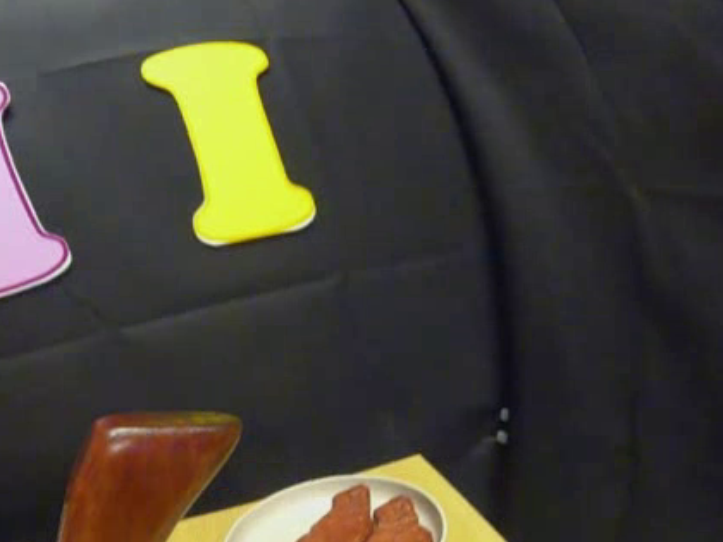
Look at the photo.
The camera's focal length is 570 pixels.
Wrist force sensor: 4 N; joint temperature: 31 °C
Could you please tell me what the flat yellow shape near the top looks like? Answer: A letter I
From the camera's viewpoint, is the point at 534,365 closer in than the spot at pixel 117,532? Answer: no
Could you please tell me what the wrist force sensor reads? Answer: The wrist force sensor reads 4 N.
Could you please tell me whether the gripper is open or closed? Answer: Can't tell from this view
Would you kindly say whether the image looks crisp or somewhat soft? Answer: Somewhat soft
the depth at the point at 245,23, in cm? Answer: 68.7 cm
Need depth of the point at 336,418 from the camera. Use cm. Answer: 71.1 cm
